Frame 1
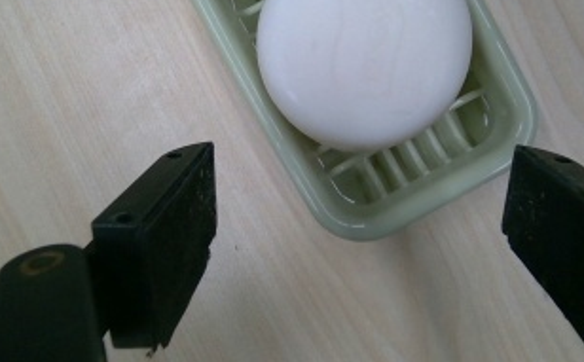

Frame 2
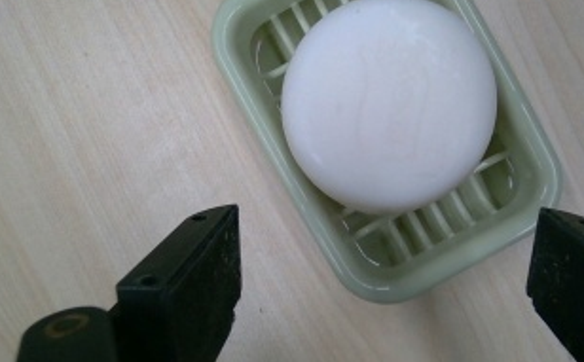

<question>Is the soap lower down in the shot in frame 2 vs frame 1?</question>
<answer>Yes.</answer>
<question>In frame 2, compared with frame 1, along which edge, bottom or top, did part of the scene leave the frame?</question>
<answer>Bottom.</answer>
